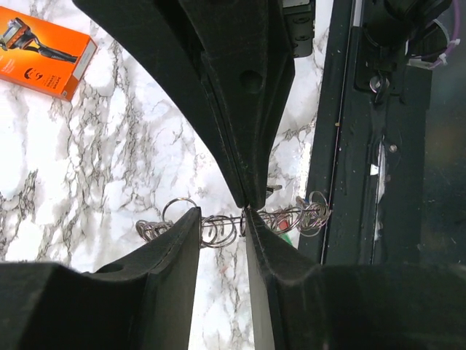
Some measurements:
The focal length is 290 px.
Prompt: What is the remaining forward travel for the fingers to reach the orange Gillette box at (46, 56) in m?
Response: 0.314 m

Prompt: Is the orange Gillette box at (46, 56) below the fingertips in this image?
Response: no

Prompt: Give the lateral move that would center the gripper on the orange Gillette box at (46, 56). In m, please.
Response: left by 0.265 m

